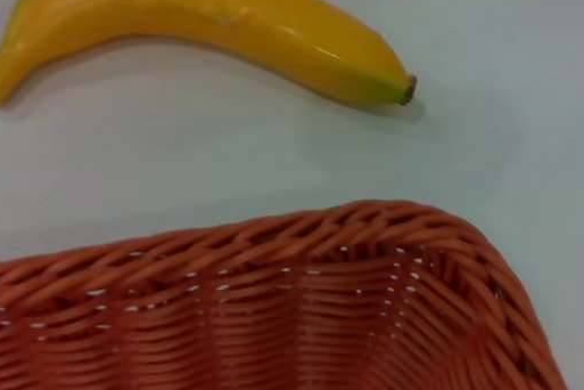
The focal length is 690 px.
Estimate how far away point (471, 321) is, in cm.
18.7
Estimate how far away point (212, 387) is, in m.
0.213
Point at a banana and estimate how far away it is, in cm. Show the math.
Pixel: (211, 15)
Edges: (6, 29), (370, 28)
Apparent size = sqrt((370 - 6)^2 + (29 - 28)^2) = 364 px
Actual size ≈ 15.2 cm
Depth = focal length * actual size / apparent size = 690 * 15.2 / 364 = 28.8 cm
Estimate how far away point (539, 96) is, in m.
0.331
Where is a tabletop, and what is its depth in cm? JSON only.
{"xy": [541, 136], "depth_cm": 31.9}
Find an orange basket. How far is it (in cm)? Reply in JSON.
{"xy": [335, 384], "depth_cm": 22.6}
